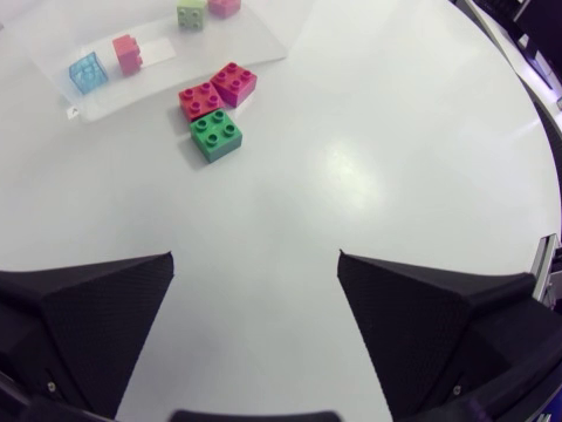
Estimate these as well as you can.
From the viewpoint of this shot, is the pale blue brick at 88,72 under 10 inches away?
(a) Yes (b) No

(a) Yes

From the viewpoint of this shot, is the surface at 132,133 under 4 inches away?
(a) No (b) Yes

(a) No

From the viewpoint of this shot, is the surface at 125,281 under 2 inches away?
(a) Yes (b) No

(b) No

From the viewpoint of this shot, is the surface at 401,135 under 5 inches away?
(a) No (b) Yes

(a) No

From the viewpoint of this shot, is the surface at 122,340 under 1.1 inches away?
(a) No (b) Yes

(a) No

From the viewpoint of this shot, is the surface at 383,61 under 20 inches away?
(a) No (b) Yes

(b) Yes

Tell me the distance from the viewpoint to the surface at 213,239.
(a) 7.7 inches (b) 3.6 inches

(a) 7.7 inches

Camera distance of the surface at 324,235?
(a) 27.0 inches (b) 12.4 inches (c) 8.4 inches (d) 18.3 inches

(c) 8.4 inches

